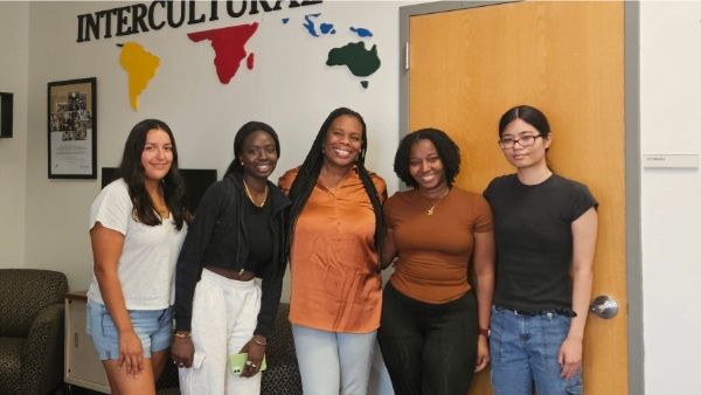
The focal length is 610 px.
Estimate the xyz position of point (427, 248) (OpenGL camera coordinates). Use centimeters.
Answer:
(26, -17, -209)

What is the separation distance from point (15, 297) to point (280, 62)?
2078 mm

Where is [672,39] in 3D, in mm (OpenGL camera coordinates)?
(1071, 527, -2039)

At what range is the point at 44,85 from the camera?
380 cm

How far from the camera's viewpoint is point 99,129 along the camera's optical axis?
3.55 meters

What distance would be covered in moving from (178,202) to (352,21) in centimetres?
113

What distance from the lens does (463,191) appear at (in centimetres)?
215

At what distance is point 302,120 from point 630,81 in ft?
4.56

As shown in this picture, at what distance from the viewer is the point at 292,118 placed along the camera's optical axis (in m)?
2.85

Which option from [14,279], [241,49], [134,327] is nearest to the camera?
[134,327]

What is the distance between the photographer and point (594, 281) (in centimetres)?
214

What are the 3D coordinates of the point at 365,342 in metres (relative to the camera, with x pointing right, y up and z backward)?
(0.05, -0.50, -2.12)

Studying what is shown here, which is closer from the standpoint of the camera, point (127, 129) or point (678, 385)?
point (678, 385)

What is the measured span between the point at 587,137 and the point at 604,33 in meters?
0.36

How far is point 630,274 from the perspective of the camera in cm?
209

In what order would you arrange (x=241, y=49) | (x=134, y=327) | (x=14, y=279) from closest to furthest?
1. (x=134, y=327)
2. (x=241, y=49)
3. (x=14, y=279)

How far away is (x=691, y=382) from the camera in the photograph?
2043 mm

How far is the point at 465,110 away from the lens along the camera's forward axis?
7.81ft

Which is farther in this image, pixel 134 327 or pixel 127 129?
pixel 127 129

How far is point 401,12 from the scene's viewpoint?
8.29 ft

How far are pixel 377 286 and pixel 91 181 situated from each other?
2.19 metres

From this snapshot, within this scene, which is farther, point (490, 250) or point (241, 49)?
point (241, 49)

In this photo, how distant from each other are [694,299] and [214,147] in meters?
2.20
